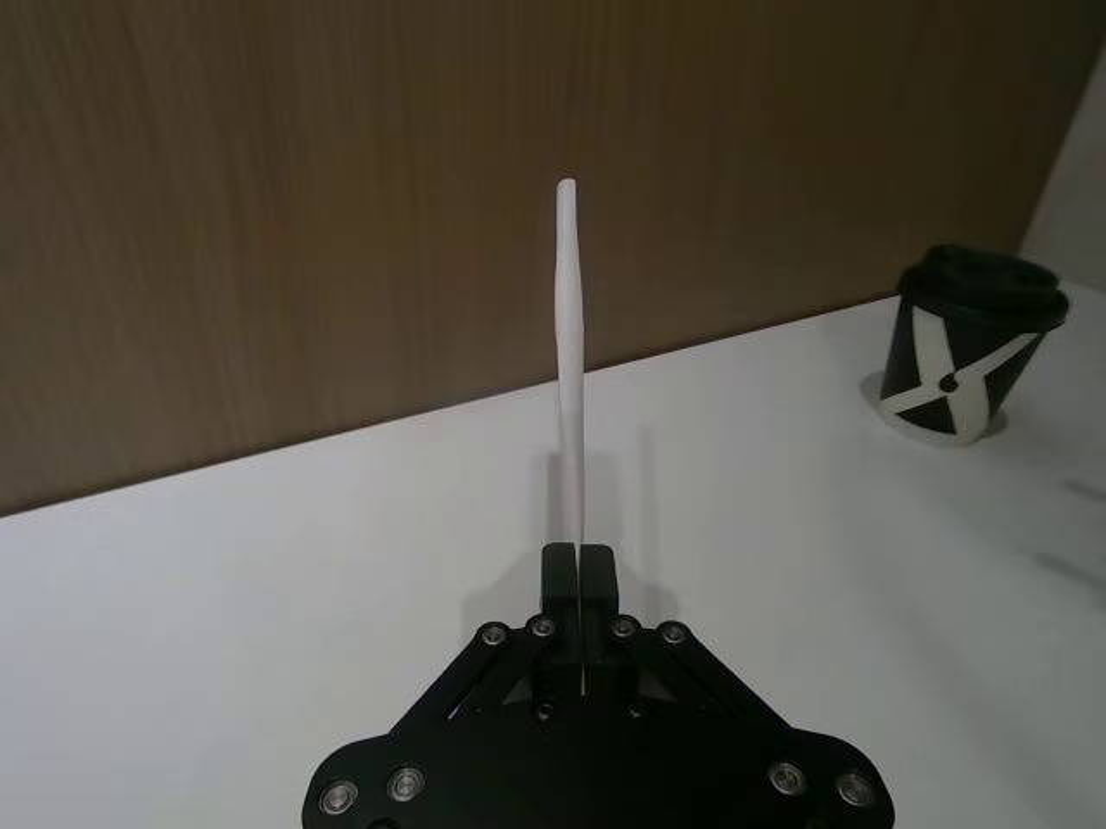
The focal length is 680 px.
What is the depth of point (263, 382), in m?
0.373
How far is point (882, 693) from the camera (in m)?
0.271
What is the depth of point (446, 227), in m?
0.384
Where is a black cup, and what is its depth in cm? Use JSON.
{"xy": [977, 311], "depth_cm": 37.4}
